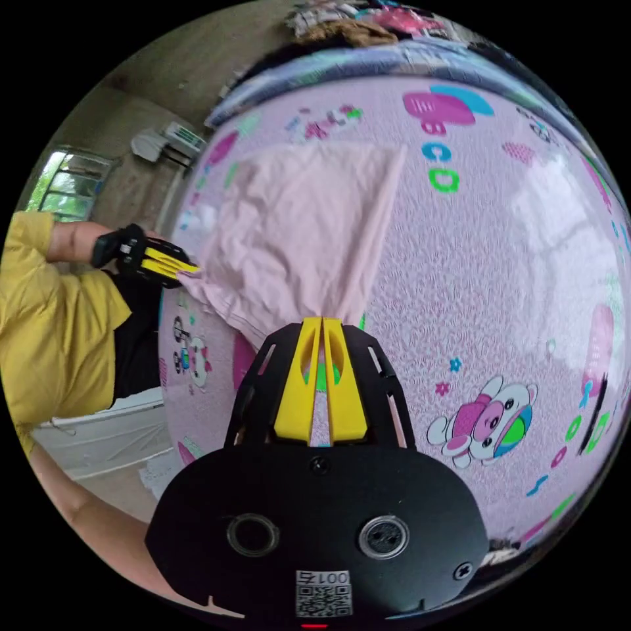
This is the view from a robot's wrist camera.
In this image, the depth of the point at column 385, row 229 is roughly 18.0 cm.
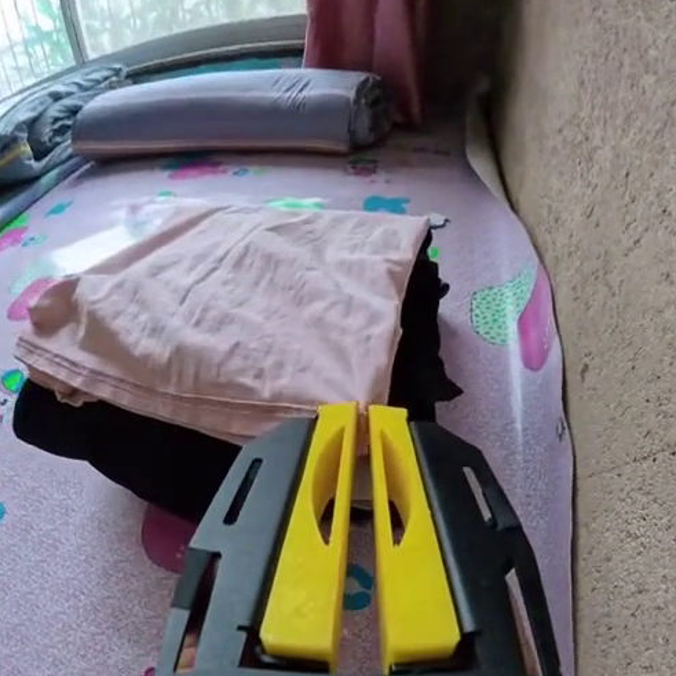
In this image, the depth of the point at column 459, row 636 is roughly 5.1 cm.
